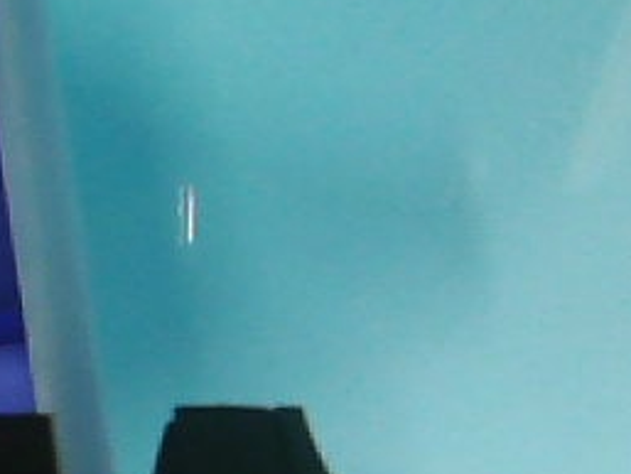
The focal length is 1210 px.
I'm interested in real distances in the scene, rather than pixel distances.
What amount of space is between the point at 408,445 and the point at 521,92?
67 millimetres

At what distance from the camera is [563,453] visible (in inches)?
9.16

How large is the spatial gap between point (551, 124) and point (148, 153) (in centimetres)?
7.4

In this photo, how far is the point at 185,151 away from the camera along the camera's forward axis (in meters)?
0.232

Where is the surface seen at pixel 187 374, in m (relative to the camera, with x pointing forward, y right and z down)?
(0.230, -0.024, 0.026)

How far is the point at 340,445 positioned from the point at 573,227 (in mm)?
58

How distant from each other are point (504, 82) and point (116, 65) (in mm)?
73

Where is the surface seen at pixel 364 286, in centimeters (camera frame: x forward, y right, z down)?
(22.7, 0.9, 0.9)

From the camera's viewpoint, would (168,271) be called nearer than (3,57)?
No

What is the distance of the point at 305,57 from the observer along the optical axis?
0.230 metres

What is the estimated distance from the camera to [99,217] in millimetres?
234

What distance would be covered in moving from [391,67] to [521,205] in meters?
0.034

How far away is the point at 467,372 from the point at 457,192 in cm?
3.2

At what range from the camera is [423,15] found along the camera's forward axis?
230mm

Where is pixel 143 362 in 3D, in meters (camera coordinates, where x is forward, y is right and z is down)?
(0.229, -0.032, 0.024)

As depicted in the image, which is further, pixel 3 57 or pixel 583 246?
pixel 583 246

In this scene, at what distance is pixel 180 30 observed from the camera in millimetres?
234

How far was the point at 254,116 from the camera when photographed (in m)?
0.230

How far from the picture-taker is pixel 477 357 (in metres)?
0.229

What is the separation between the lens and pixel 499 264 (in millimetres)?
228
